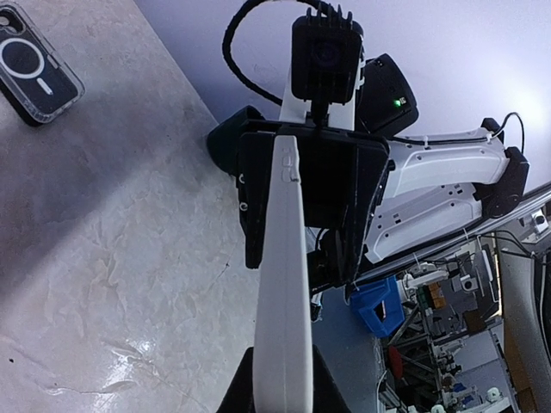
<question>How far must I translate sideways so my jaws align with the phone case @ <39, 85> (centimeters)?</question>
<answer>left 21.9 cm</answer>
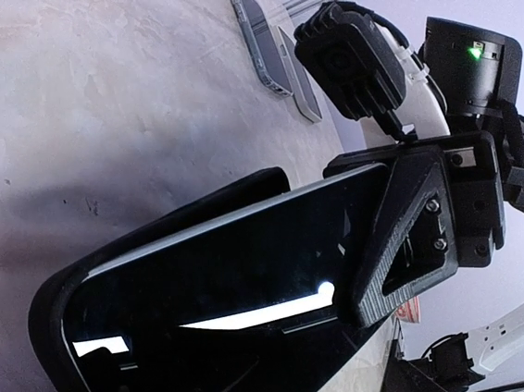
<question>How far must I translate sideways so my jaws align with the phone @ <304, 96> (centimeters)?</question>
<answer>right 6.8 cm</answer>
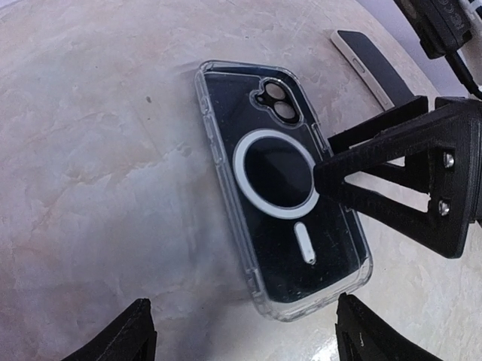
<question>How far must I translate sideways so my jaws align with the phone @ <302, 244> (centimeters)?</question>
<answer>right 3.2 cm</answer>
